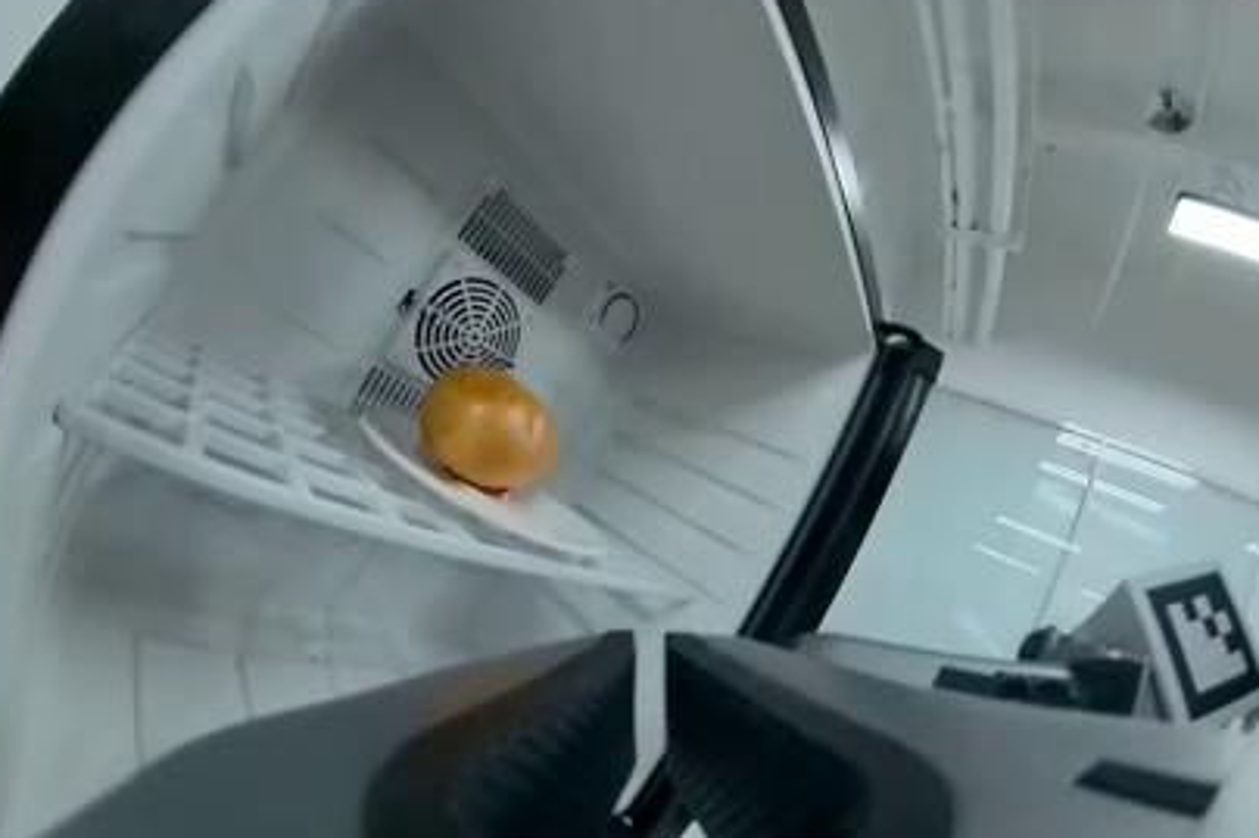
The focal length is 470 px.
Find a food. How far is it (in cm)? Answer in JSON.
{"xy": [487, 431], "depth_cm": 22.7}
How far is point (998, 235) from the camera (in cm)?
185.8
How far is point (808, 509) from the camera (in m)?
0.340
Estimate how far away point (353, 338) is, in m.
0.265
